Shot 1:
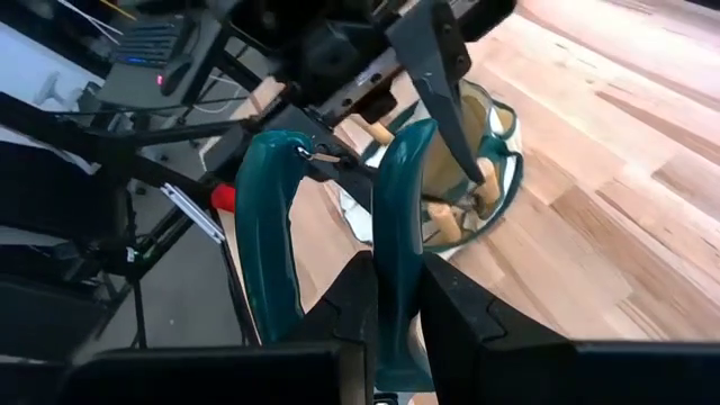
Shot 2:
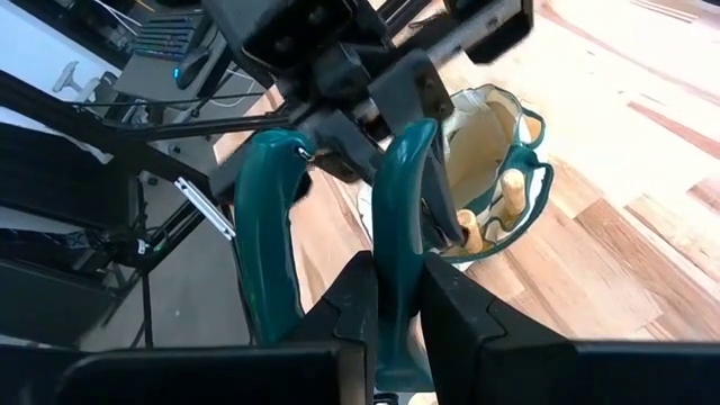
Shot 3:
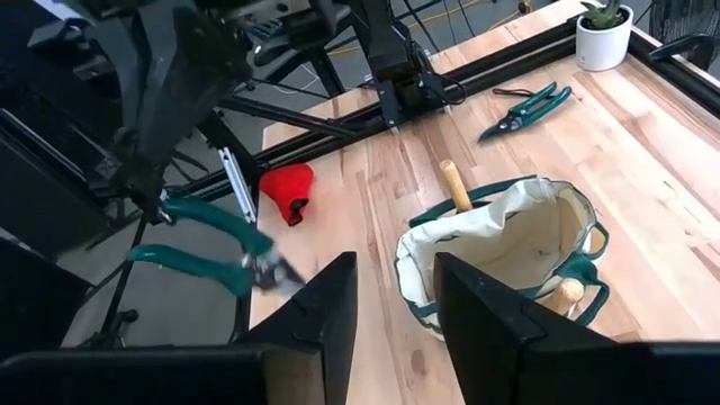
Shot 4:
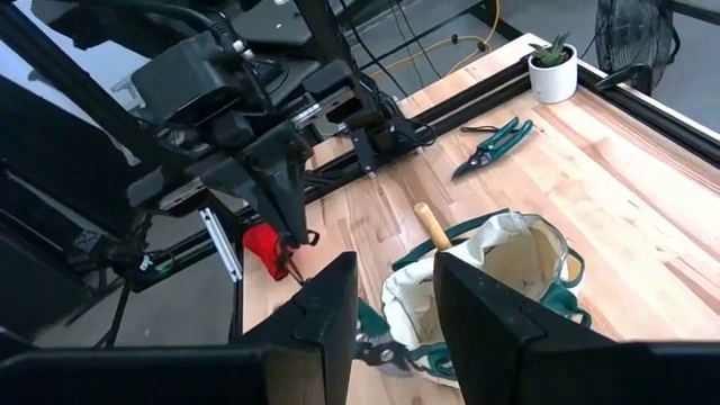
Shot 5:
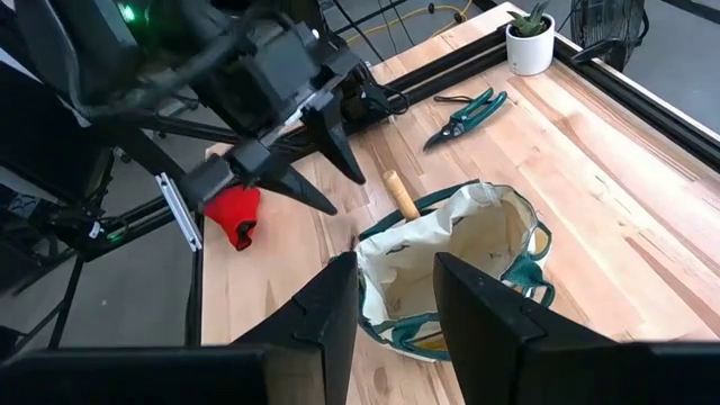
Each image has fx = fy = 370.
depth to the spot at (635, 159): 19.1 inches
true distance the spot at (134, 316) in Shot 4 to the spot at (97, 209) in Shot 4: 36.4 inches
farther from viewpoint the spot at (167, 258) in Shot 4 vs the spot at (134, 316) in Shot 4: the spot at (134, 316) in Shot 4
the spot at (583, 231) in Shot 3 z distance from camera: 12.7 inches
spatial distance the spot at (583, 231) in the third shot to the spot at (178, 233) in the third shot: 91.0 inches
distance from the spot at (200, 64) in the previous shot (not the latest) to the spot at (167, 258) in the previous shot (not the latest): 29.4 inches
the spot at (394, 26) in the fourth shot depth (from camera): 124.8 inches
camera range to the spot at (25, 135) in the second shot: 100.3 inches
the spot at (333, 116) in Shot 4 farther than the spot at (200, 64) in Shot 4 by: 3.1 inches
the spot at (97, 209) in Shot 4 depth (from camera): 100.9 inches
